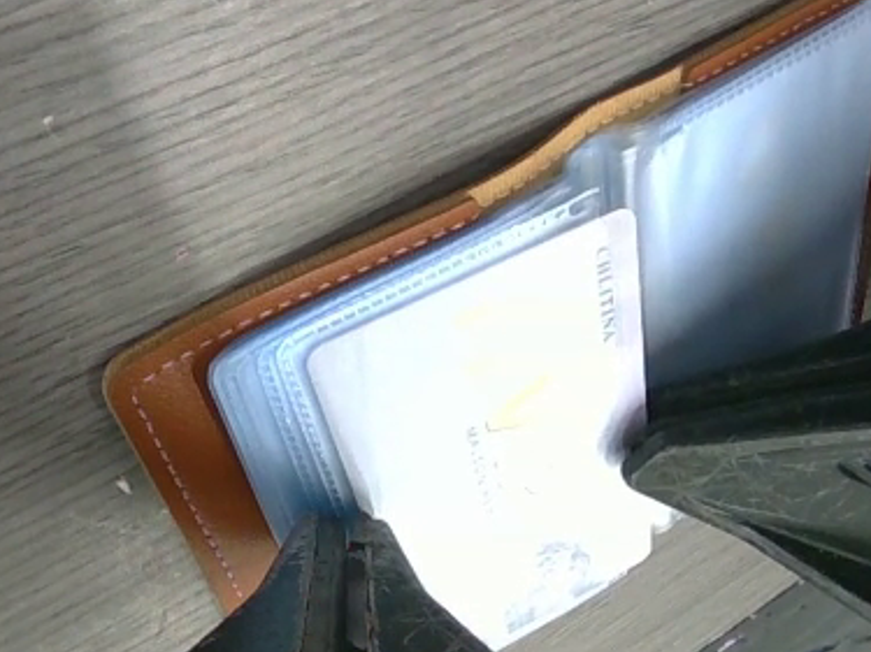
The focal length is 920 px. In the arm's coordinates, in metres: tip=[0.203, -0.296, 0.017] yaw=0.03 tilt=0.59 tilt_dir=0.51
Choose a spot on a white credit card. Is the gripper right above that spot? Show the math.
White credit card: at (479, 407)
Going straight down, the gripper lands at: (316, 502)
Gap right in the picture ≈ 0.024 m
Gap up in the picture ≈ 0.017 m
Picture right, in the arm's axes = (cos(yaw), sin(yaw)) = (cos(0.03), sin(0.03)) = (1.000, 0.030)
Picture up, in the arm's axes = (-sin(yaw), cos(yaw)) = (-0.030, 1.000)
Move = gap right × picture right + gap up × picture up = 0.024 × (1.000, 0.030) + 0.017 × (-0.030, 1.000) = (0.023, 0.018) m
Goal = tip + move = (0.203, -0.296) + (0.023, 0.018) = (0.226, -0.278) m
Length of the move = √(0.023² + 0.018²) = 0.029 m
Lined up (within 0.02 m)? 0.029 ≥ 0.02, so no
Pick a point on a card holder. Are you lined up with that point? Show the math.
Card holder: at (159, 388)
Going straight down, the gripper lands at: (316, 502)
Gap right in the picture ≈ -0.026 m
Gap up in the picture ≈ 0.034 m
Picture right, in the arm's axes = (cos(yaw), sin(yaw)) = (cos(0.03), sin(0.03)) = (1.000, 0.030)
Picture up, in the arm's axes = (-sin(yaw), cos(yaw)) = (-0.030, 1.000)
Move = gap right × picture right + gap up × picture up = -0.026 × (1.000, 0.030) + 0.034 × (-0.030, 1.000) = (-0.027, 0.033) m
Goal = tip + move = (0.203, -0.296) + (-0.027, 0.033) = (0.176, -0.263) m
Length of the move = √((-0.027)² + 0.033²) = 0.043 m
Lined up (within 0.02 m)? 0.043 ≥ 0.02, so no
